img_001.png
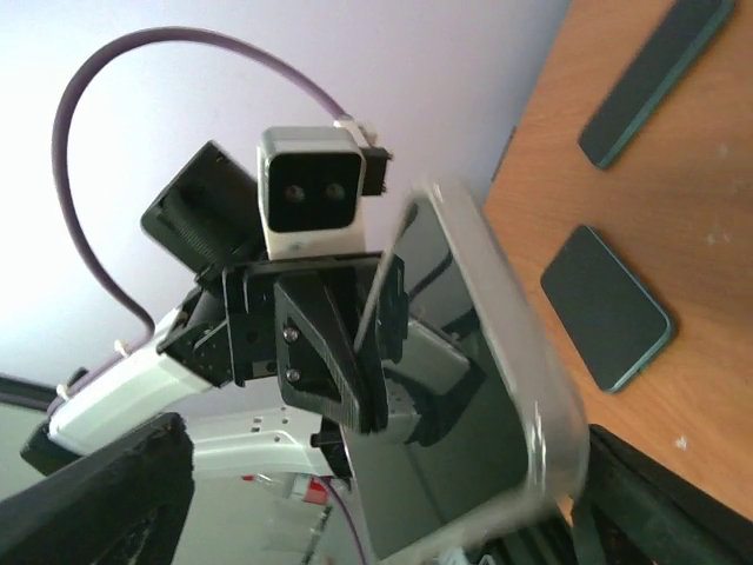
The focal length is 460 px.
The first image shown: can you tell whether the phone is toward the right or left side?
right

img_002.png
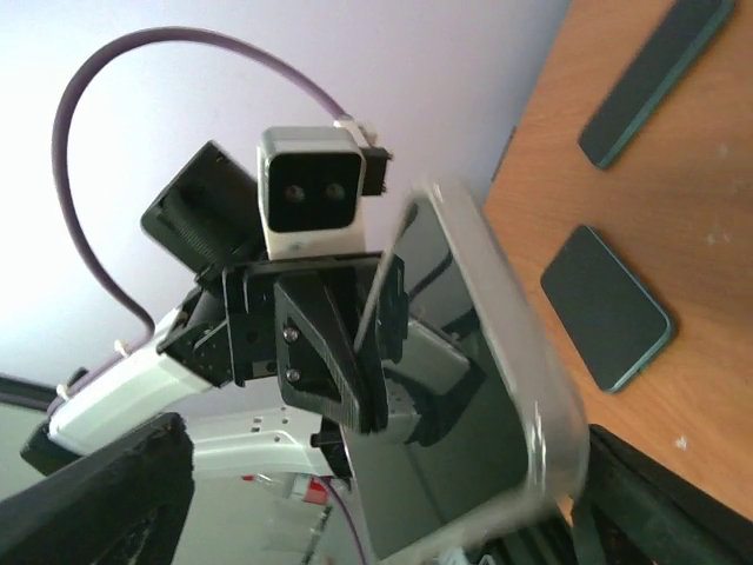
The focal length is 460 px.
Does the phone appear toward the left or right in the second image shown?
right

